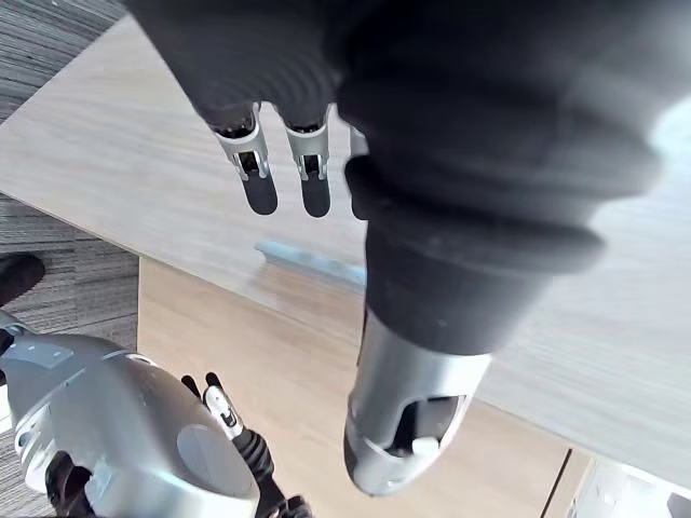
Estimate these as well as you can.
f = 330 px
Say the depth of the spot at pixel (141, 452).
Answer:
16.9 cm.
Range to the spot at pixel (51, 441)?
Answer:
19.1 cm.
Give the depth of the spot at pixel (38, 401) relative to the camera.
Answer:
21.0 cm.
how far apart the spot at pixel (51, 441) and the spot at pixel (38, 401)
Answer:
3.6 cm.
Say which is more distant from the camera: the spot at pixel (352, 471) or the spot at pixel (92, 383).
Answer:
The spot at pixel (92, 383).
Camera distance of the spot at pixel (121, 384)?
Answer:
20.3 cm.
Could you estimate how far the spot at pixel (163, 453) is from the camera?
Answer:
17.3 cm.
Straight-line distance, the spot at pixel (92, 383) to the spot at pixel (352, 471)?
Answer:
21.0 cm.
